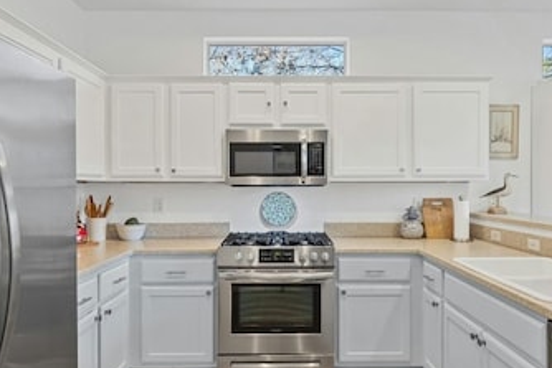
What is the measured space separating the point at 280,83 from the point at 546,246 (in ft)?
6.66

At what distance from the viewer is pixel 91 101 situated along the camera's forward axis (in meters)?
3.34

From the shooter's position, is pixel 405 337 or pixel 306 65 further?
pixel 306 65

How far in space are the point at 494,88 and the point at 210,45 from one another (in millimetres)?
2323

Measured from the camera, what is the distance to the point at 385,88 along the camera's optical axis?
3.57m

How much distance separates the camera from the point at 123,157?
360cm

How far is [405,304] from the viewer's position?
3.15m

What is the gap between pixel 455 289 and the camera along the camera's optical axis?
2.51 metres

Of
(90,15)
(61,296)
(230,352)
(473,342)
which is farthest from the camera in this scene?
(90,15)

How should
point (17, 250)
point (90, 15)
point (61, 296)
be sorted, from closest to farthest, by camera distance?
1. point (17, 250)
2. point (61, 296)
3. point (90, 15)

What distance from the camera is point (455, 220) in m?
3.56

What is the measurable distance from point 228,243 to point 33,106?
1858 millimetres

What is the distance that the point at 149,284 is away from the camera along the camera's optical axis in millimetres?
3184

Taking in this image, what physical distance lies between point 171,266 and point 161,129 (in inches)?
40.3

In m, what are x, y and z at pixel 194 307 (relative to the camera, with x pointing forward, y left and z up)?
(3.19, 0.53, -0.81)

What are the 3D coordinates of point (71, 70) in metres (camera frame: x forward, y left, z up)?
(3.02, 1.24, 0.69)

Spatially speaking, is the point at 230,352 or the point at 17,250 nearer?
the point at 17,250

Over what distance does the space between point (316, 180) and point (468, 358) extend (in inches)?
63.1

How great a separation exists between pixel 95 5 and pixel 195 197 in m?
1.65

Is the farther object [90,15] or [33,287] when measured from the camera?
[90,15]

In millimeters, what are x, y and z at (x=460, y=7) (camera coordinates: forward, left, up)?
(3809, -1448, 1385)

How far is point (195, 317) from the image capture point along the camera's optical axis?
3.18 meters

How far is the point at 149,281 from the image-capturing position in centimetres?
319
